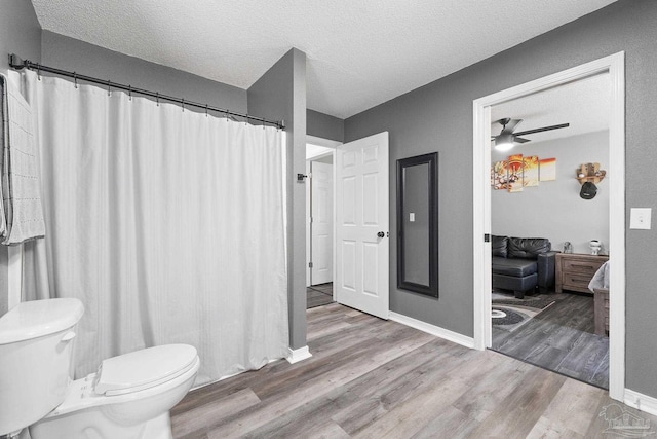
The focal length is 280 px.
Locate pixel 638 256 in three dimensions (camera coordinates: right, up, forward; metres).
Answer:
(1.84, -0.22, 1.70)

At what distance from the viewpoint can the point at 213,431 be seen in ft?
5.04

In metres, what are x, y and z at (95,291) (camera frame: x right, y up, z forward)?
(-1.33, -0.41, 1.62)

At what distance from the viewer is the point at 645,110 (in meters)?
1.67

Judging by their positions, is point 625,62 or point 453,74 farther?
point 453,74

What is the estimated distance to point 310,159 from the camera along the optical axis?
4.77 meters

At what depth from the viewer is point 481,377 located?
204 centimetres

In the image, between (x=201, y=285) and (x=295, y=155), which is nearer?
(x=201, y=285)

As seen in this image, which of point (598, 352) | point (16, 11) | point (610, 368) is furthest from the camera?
point (598, 352)

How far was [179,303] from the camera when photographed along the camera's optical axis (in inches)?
74.8

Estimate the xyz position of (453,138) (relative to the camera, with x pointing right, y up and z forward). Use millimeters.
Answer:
(1173, 763, 2678)

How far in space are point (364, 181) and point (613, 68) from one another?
2.19 m

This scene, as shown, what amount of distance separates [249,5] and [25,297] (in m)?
2.09

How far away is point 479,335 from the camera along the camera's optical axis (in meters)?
2.46

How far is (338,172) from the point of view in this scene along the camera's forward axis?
12.6 ft

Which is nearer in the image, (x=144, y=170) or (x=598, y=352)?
(x=144, y=170)

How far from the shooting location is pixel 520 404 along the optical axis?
5.71 ft

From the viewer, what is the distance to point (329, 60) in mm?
2502

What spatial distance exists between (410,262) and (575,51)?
2164 mm

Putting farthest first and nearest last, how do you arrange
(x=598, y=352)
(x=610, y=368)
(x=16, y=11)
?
(x=598, y=352) → (x=610, y=368) → (x=16, y=11)

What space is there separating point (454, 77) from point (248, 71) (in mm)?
1929

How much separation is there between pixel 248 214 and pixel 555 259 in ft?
15.5

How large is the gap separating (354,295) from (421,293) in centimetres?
90
